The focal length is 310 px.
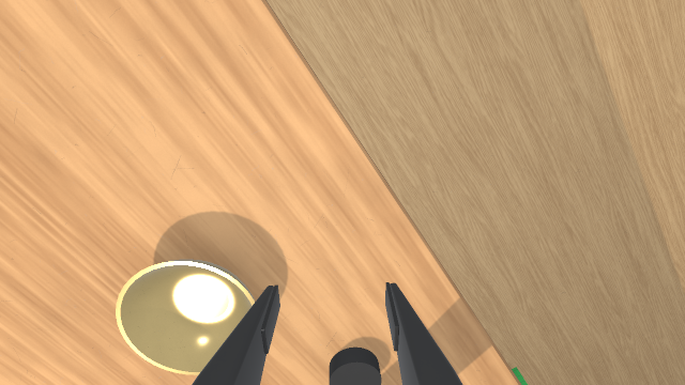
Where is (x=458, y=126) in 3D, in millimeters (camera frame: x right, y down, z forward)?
(313, -177, 846)

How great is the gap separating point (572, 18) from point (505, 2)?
0.576 feet

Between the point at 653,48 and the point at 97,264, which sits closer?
the point at 97,264

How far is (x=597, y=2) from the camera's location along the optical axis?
0.763 metres

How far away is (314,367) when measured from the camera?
271mm

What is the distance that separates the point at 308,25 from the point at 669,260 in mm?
1325

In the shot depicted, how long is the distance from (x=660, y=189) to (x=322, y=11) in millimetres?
1096

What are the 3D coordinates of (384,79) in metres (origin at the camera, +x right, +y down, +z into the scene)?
(0.108, -0.287, 0.799)

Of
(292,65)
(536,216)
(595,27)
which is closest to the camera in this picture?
(292,65)

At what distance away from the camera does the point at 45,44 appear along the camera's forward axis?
0.598 feet

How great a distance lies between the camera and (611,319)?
108.7 cm

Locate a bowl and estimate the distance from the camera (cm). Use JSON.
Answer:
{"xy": [181, 312], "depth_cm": 24.2}

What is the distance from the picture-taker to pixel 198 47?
0.611 feet

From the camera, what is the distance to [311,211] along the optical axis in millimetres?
224

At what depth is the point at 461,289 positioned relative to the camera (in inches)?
40.14

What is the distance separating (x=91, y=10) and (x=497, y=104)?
86.5 cm

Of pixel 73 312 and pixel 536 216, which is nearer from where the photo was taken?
pixel 73 312

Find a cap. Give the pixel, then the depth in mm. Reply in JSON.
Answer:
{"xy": [354, 368], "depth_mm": 253}

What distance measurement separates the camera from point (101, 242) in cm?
22.4
